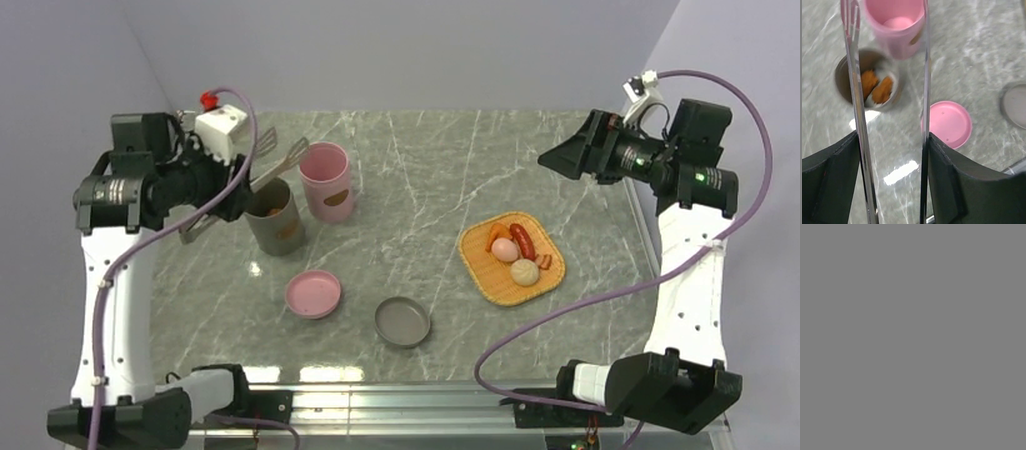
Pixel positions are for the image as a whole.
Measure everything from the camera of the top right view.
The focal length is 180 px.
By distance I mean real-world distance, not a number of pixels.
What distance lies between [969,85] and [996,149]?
167 mm

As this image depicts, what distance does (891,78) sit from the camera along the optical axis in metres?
0.426

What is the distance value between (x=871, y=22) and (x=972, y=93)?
0.925 ft

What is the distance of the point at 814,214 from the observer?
7.0cm

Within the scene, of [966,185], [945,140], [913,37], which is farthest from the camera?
[945,140]

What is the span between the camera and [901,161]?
44.5 centimetres

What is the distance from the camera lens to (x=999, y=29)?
0.460m

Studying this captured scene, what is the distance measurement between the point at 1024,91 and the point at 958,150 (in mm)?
213

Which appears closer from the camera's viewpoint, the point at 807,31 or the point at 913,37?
the point at 913,37

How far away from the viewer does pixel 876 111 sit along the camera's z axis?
1.458ft

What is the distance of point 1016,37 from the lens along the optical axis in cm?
46.1

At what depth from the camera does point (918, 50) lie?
45.1 centimetres

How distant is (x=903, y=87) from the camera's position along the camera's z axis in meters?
0.448

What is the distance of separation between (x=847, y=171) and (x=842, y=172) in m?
0.011

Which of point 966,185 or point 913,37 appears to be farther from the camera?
point 913,37

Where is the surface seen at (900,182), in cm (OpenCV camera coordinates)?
(-3.4, 17.5, 44.5)

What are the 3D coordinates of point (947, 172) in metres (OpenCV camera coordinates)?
(0.014, 0.026, 0.081)
